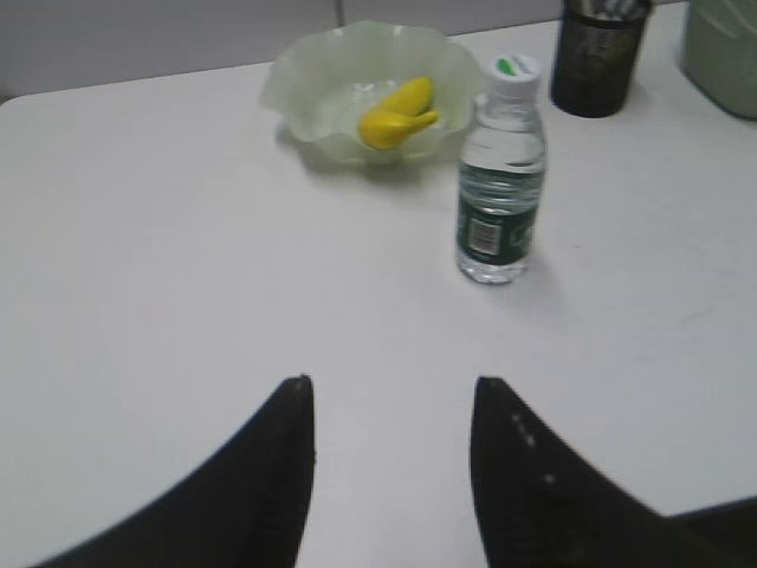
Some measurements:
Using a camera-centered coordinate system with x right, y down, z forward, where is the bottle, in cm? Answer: [8.0, -4.7, 38.5]
